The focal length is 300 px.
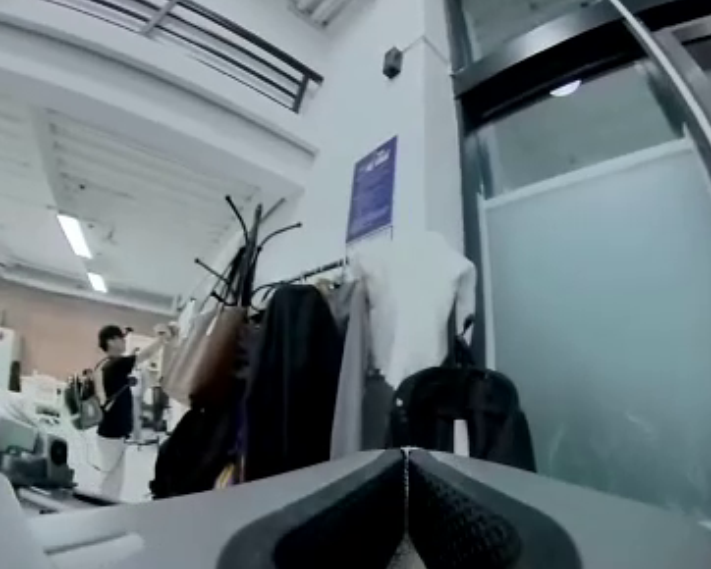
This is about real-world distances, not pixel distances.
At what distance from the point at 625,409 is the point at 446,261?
71.9 centimetres

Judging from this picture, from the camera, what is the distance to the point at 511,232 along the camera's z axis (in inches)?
43.03

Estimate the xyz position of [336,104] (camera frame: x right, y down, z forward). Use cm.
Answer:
(-16.2, -126.8, 197.0)

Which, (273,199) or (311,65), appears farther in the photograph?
(311,65)

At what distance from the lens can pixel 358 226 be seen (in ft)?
4.24

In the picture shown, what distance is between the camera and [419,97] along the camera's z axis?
121.4cm

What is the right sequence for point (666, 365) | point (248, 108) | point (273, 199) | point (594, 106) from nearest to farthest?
point (666, 365) < point (594, 106) < point (248, 108) < point (273, 199)

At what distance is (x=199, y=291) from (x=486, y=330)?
461.1cm

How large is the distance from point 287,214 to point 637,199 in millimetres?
1958

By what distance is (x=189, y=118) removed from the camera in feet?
5.27

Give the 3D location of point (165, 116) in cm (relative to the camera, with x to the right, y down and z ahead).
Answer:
(-112.2, -97.1, 152.5)

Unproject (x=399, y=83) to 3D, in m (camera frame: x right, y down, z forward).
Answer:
(0.196, -1.046, 1.383)

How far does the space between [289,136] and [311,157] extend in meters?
0.21

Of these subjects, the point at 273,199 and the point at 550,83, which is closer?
the point at 550,83

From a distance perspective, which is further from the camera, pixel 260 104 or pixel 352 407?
pixel 260 104

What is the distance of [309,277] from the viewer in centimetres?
117.8

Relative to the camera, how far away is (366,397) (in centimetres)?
67.6

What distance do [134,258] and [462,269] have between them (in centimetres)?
473.7

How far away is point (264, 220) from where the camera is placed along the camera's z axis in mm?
2504

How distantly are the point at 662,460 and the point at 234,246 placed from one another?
3.37m

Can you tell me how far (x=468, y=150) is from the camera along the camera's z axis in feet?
4.27

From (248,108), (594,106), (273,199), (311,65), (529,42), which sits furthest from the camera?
(311,65)

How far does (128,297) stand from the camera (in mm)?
4790
